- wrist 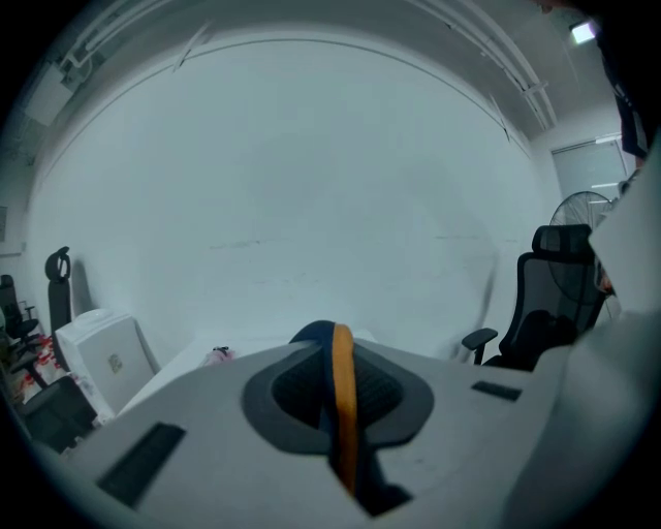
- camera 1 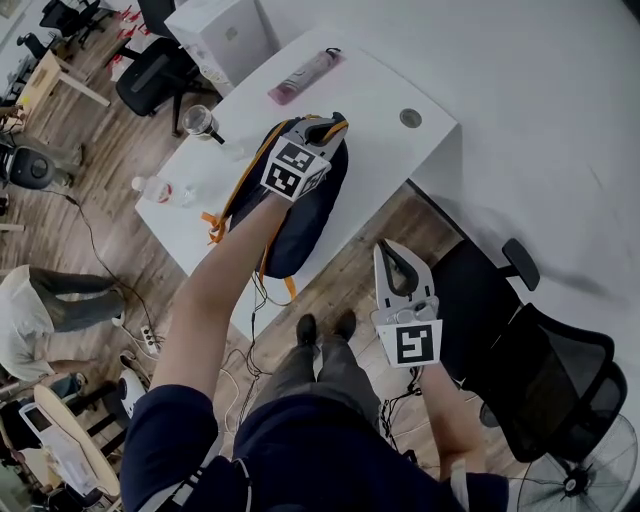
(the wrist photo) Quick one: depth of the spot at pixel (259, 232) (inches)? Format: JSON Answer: {"estimate_in": 16.7}
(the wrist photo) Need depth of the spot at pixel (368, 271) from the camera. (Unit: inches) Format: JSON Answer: {"estimate_in": 19.7}
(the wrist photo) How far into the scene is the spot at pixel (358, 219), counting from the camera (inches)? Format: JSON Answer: {"estimate_in": 18.8}
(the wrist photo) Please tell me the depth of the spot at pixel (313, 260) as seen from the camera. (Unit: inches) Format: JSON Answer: {"estimate_in": 18.2}
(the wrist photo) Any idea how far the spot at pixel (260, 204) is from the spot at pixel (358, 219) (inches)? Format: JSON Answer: {"estimate_in": 11.9}
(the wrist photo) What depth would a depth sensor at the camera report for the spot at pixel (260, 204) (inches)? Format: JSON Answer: {"estimate_in": 16.3}
